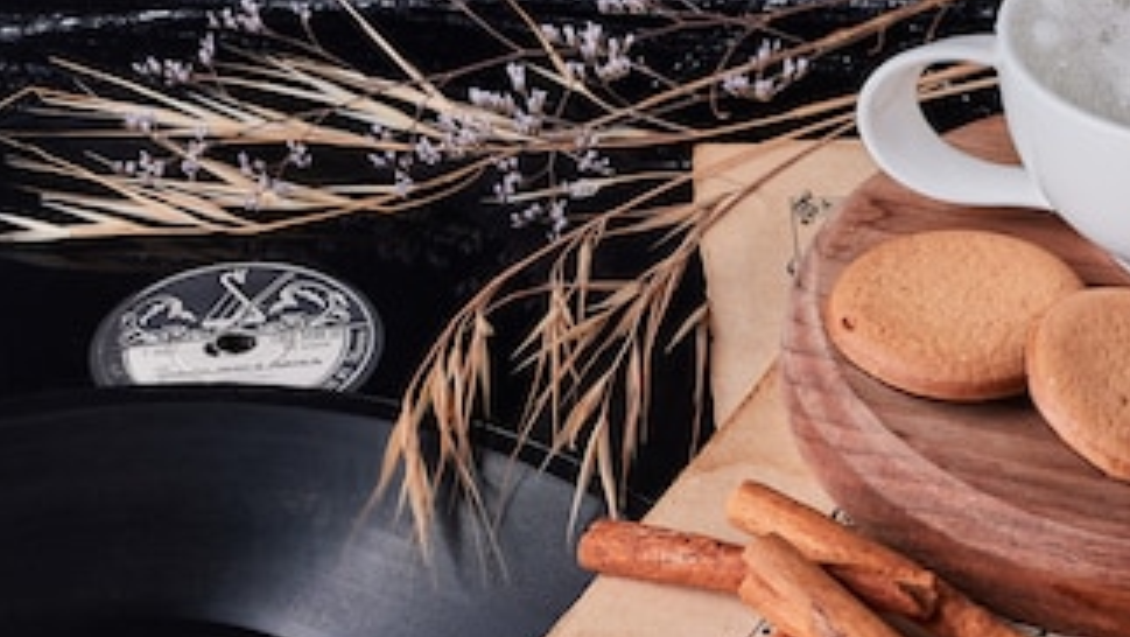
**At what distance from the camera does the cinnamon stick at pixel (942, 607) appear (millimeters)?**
About 888 mm.

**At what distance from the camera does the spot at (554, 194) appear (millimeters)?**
About 1044 mm.

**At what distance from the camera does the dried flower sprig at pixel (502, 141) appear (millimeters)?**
About 1066 mm.

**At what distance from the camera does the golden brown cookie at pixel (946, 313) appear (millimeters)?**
About 929 mm.

